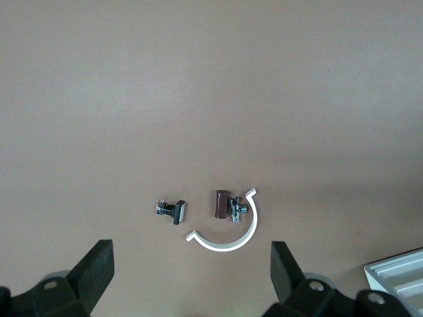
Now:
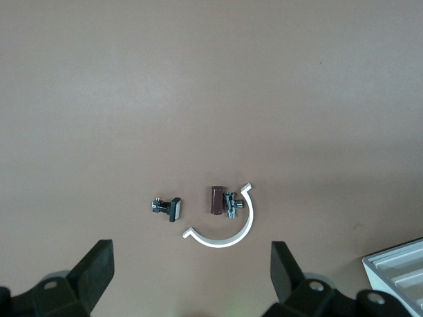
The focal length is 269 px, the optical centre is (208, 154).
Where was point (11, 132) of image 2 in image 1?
[17, 130]
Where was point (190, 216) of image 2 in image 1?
[194, 219]
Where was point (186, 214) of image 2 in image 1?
[190, 217]
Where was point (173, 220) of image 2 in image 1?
[177, 223]
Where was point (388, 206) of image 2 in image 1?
[391, 215]
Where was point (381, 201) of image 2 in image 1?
[384, 209]
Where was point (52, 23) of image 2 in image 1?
[62, 23]
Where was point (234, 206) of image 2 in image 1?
[238, 210]
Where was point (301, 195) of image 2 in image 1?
[305, 201]
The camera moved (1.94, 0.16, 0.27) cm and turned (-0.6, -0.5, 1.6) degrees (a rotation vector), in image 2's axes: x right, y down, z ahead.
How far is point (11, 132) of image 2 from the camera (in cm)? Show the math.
Match in image 1: (17, 130)
Lens distortion: small
With the camera's turn undone = (17, 130) rotated by (0.6, 0.5, -1.6) degrees = (20, 133)
Parallax in x = 20 − 11 = 9 px, too small to triangulate
Depth by eye ≈ 63.5 cm
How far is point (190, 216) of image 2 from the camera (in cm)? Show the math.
Match in image 1: (194, 219)
Lens distortion: small
With the camera's turn undone = (194, 219) rotated by (0.6, 0.5, -1.6) degrees = (198, 216)
Parallax in x = 198 − 190 = 8 px, too small to triangulate
Depth by eye ≈ 64.3 cm
